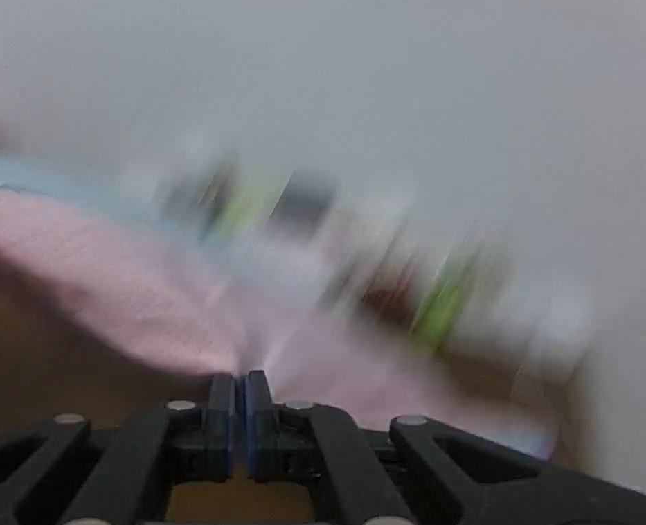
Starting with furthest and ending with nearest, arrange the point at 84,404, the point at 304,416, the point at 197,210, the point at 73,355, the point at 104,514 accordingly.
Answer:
the point at 197,210 → the point at 73,355 → the point at 84,404 → the point at 304,416 → the point at 104,514

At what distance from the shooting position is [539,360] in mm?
561

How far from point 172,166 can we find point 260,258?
261 mm

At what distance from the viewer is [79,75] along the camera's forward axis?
708 millimetres

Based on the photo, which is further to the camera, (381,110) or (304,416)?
(381,110)

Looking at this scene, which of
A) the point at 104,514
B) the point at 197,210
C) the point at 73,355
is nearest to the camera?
the point at 104,514

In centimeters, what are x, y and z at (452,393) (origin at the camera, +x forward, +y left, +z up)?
(49.0, -13.0, -12.8)

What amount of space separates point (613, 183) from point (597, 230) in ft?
0.200

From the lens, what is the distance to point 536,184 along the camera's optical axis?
1.889 feet

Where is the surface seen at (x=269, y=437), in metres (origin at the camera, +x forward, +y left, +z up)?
(0.092, 0.009, -0.032)

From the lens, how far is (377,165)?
0.632 m

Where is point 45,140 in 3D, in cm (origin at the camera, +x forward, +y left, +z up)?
(78.1, 47.3, 21.3)

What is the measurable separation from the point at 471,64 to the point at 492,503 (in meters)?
0.567

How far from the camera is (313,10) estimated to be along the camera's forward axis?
57.5cm

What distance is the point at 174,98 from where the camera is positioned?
0.679 metres

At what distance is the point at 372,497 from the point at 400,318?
53.8 cm

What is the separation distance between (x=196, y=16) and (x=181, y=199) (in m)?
0.251

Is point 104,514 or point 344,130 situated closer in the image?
point 104,514

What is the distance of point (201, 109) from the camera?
0.673 metres

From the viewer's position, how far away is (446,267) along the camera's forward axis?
1.870 feet

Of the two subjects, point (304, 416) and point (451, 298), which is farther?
point (451, 298)

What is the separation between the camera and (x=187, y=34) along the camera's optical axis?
632 millimetres

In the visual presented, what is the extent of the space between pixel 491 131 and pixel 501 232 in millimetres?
122
